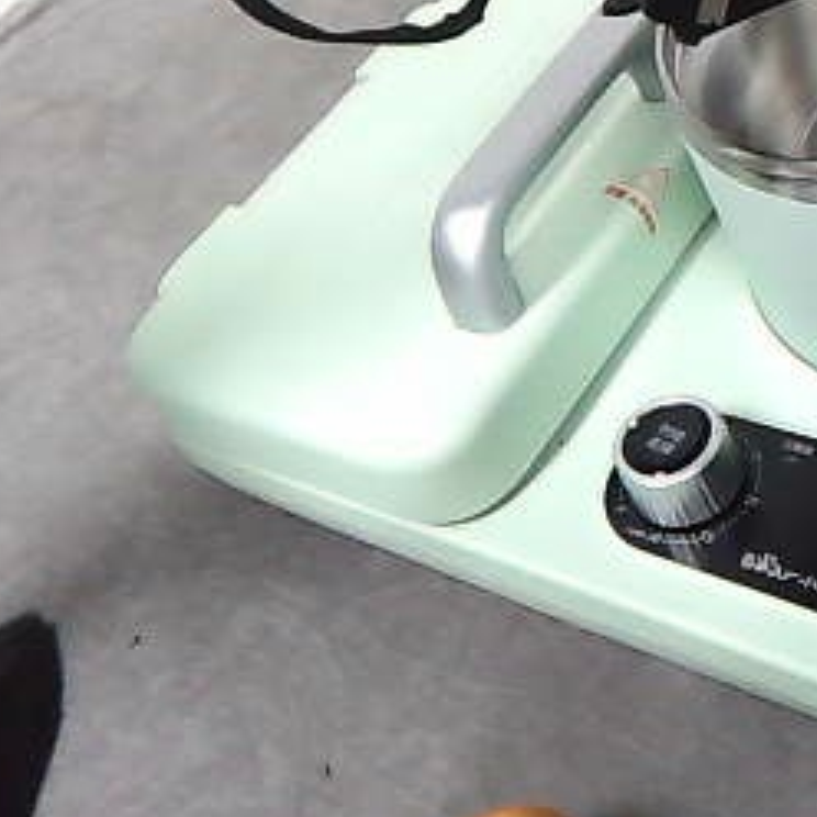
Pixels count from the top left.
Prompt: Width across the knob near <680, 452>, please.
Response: around 1.3 inches

